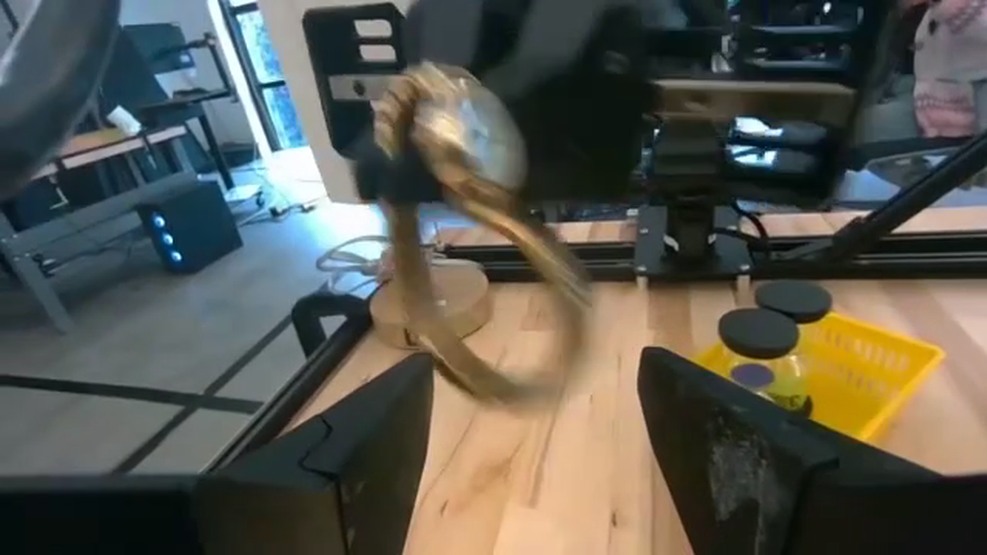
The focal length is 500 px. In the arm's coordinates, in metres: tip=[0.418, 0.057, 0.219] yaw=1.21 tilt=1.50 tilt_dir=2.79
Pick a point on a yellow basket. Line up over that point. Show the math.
Yellow basket: pixel (869, 364)
Going straight down, the gripper lands: below the image
Offset right in the image: about 0.241 m
Offset up in the image: about 0.218 m
Image right, in the arm's axes = (cos(yaw), sin(yaw)) = (cos(1.21), sin(1.21)) = (0.353, 0.936)
Image up, in the arm's axes = (-sin(yaw), cos(yaw)) = (-0.936, 0.353)
Move = offset right * image right + offset up * image up = 0.241 * (0.353, 0.936) + 0.218 * (-0.936, 0.353) = (-0.119, 0.303) m
Target = tip + move = (0.418, 0.057) + (-0.119, 0.303) = (0.299, 0.360) m
Distance to move = sqrt((-0.119)^2 + 0.303^2) = 0.326 m
Lined up to begin with (within 0.02 m)? 0.326 >= 0.02, so no
